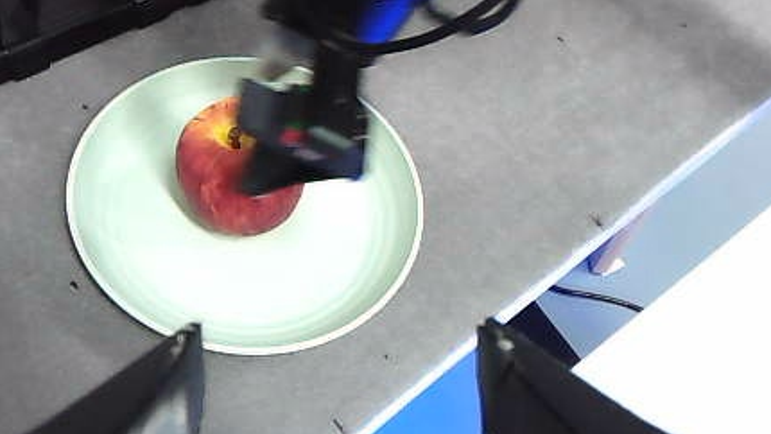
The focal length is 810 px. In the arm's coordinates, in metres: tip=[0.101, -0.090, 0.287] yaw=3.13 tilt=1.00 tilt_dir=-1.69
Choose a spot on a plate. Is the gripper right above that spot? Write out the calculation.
Plate: pixel (142, 253)
Spot straight below the gripper: below the image
Gap right in the image: about -0.065 m
Gap up in the image: about 0.176 m
Image right, in the arm's axes = (cos(yaw), sin(yaw)) = (cos(3.13), sin(3.13)) = (-1.000, 0.012)
Image up, in the arm's axes = (-sin(yaw), cos(yaw)) = (-0.012, -1.000)
Move = gap right * image right + gap up * image up = -0.065 * (-1.000, 0.012) + 0.176 * (-0.012, -1.000) = (0.063, -0.177) m
Goal = tip + move = (0.101, -0.090) + (0.063, -0.177) = (0.164, -0.267) m
Length of the move = sqrt(0.063^2 + (-0.177)^2) = 0.188 m
Lined up (within 0.02 m)? 0.188 >= 0.02, so no
